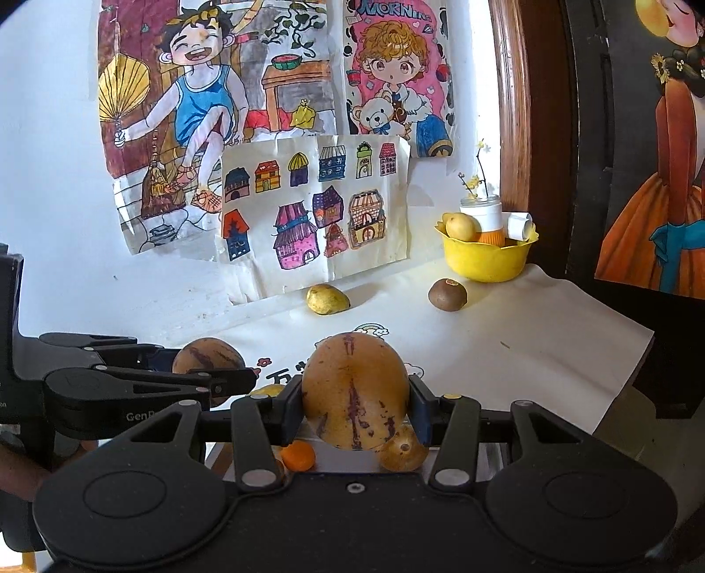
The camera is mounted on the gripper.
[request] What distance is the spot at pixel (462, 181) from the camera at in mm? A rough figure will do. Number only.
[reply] 633
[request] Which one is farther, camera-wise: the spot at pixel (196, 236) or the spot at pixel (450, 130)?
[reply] spot at pixel (450, 130)
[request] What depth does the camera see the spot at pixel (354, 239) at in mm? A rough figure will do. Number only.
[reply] 600
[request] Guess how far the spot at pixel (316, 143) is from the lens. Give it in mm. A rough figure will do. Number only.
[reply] 485
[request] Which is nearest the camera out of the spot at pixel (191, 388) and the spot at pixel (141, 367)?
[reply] spot at pixel (191, 388)
